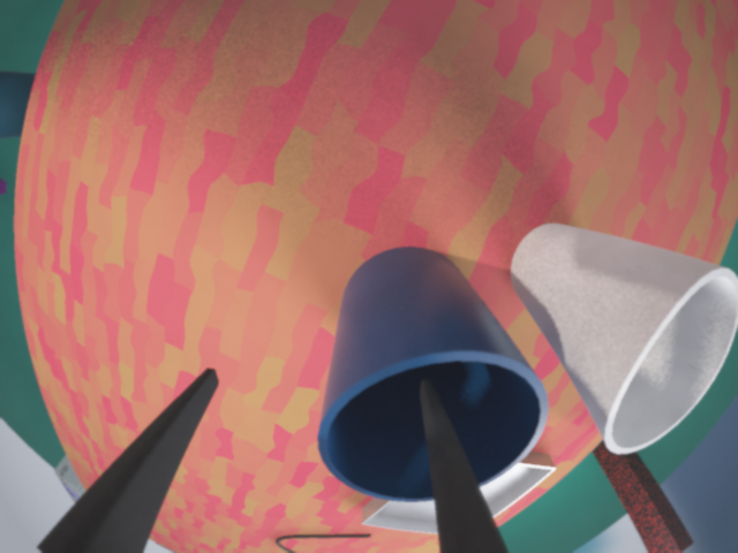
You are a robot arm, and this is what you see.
(1) The mug near (x=409, y=332) is how far from the camera (m)? Use a full sentence.
Solution: The mug near (x=409, y=332) appears at a camera distance of 0.088 m.
(2) What's the distance to the spot at (x=175, y=484) from the camera position (m)? Use a full sentence.
Solution: From the lens, the spot at (x=175, y=484) is about 0.271 m away.
(3) What distance is there between the cup near (x=620, y=320) and the mug near (x=409, y=332) (m)? Use a full sentence.
Solution: The estimated distance from the mug near (x=409, y=332) to the cup near (x=620, y=320) is 0.067 m.
(4) Can you see whether the spot at (x=490, y=384) or the cup near (x=620, y=320) is farther from the camera? Use a full sentence.
Solution: Between the spot at (x=490, y=384) and the cup near (x=620, y=320), the greater distance from the camera belongs to the spot at (x=490, y=384).
(5) What distance separates the spot at (x=142, y=106) from the camera (m)? Use a full sentence.
Solution: The range from the camera to the spot at (x=142, y=106) is 0.136 m.
